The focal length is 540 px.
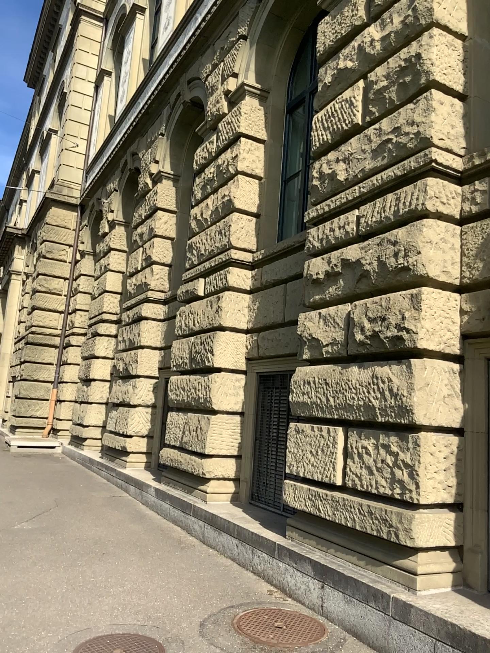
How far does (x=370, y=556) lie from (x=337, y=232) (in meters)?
2.63

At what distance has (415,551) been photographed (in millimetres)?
3572

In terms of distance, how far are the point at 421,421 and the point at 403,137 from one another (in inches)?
87.0

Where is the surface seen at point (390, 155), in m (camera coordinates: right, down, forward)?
(1.18, -1.32, 4.38)

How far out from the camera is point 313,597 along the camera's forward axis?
4.14 metres

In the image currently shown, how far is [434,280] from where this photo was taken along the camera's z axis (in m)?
3.89

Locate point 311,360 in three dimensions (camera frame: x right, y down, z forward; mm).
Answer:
(593, 354, 4789)

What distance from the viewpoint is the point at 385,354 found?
405 centimetres

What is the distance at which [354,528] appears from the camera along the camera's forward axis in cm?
400

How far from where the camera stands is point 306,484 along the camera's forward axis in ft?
14.9

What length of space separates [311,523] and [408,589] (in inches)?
44.2

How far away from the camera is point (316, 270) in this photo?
4.92 meters

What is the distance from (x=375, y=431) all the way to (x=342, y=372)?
1.86 ft

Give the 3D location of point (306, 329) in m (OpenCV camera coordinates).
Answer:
(0.56, 0.09, 4.85)

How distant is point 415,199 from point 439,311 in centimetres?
87

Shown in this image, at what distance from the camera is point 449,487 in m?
3.65

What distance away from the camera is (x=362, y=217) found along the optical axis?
453 centimetres
